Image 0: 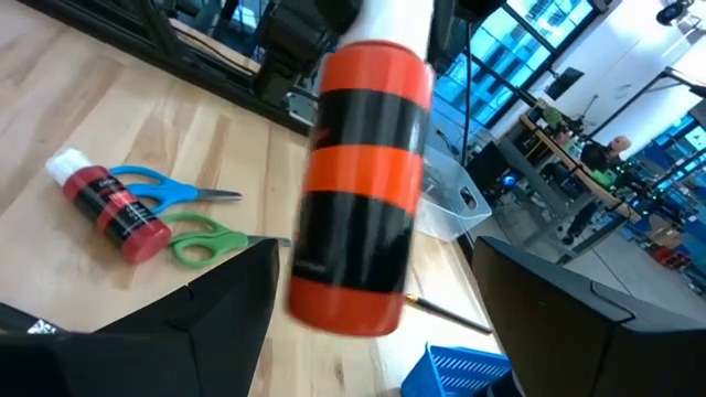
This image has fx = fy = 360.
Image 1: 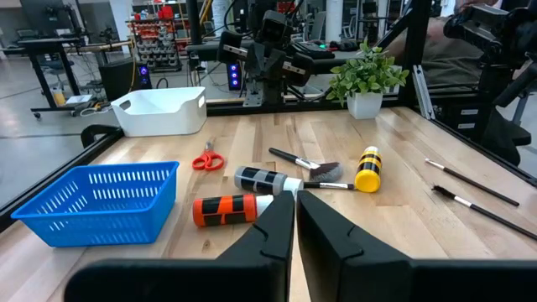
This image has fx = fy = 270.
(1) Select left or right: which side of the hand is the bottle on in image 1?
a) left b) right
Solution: b
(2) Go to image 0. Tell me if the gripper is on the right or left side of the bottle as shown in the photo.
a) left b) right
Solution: b
